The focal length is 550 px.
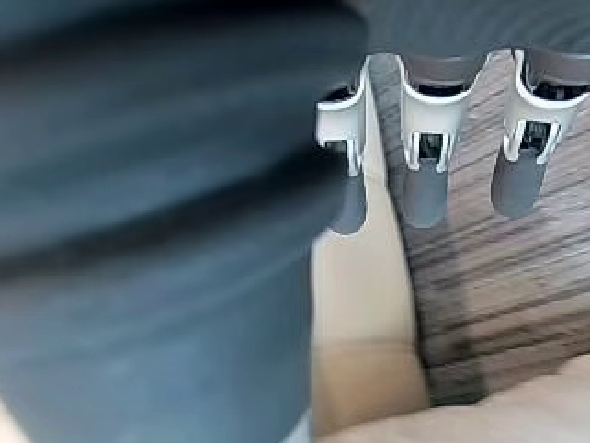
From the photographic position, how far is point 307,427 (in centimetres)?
7.6

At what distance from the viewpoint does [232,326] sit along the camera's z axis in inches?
2.47

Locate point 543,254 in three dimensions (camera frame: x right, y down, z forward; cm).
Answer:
(24.4, 3.2, 51.9)

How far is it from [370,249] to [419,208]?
41.4 cm

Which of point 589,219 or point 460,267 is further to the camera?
point 460,267

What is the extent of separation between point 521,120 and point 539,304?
0.432 meters

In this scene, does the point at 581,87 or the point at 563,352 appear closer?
the point at 581,87

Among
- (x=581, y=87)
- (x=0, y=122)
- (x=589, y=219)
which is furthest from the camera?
(x=589, y=219)

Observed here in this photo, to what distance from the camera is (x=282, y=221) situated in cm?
6.4

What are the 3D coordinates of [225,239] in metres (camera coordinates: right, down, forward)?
(-0.007, 0.002, 0.059)

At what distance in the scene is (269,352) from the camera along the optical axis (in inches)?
2.65

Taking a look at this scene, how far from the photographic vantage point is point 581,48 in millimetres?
100

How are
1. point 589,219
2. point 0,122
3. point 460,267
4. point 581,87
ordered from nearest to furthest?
1. point 0,122
2. point 581,87
3. point 589,219
4. point 460,267

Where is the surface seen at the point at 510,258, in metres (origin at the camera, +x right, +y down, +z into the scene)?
(0.220, 0.038, 0.544)

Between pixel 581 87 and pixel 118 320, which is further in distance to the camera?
pixel 581 87

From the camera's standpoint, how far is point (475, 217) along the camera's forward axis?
1.902 ft

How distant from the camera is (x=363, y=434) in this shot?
372mm

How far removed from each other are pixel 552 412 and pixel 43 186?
0.400 meters

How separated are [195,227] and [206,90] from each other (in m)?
0.013

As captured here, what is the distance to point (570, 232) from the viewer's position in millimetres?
502

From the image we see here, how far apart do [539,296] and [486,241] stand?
0.082 metres

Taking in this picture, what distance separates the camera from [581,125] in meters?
0.506
